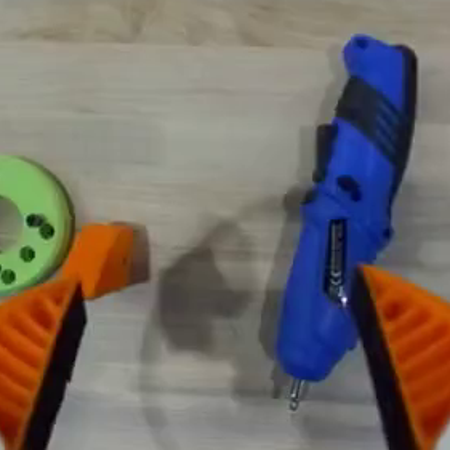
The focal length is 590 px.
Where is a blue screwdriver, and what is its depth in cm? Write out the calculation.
Location: (365, 138)
Edges: (314, 381), (383, 42)
Size in pixels = sqrt((383 - 314)^2 + (381 - 42)^2) = 346 px
Real size: about 19.8 cm
Depth = focal length * real size / size in pixels = 590 * 19.8 / 346 = 33.8 cm
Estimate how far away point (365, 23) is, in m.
0.368
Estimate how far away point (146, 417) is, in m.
0.386
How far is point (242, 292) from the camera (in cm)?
37.8
